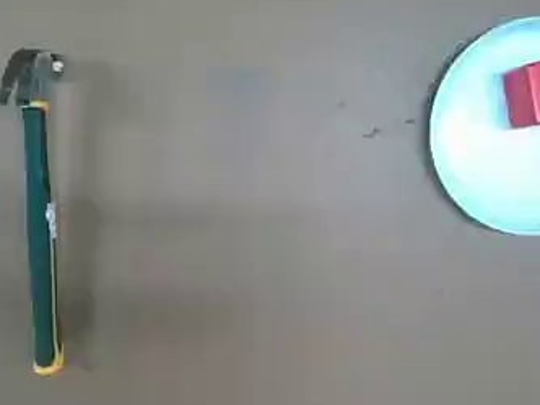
How far into the scene is the round white plate seen at (493, 176), counting from the camera (centimeters)? Just the number.
56.8
What's the camera's distance to the brown table seen at (249, 332) (centimeters)? Just the number.
57.5
Distance between the round white plate seen at (493, 176) and the brown table seen at (249, 332) please
Answer in centimeters. Just the number.
25.9
What's the z-distance of the slim green-handled hammer seen at (43, 233) from the camera (centimeters)? Just the number.
51.3
please estimate depth for point (36, 33)
Answer in centimeters. Just the number.
55.3
How far from the camera would you say point (371, 290) is (centimeters)? Just the number.
57.7
Looking at this photo, what's the depth of point (513, 62) (centimeters)? Just the number.
56.2
Using depth, how far is the slim green-handled hammer seen at (43, 233) from point (145, 108) (centimeters)? Just the number.
14.2
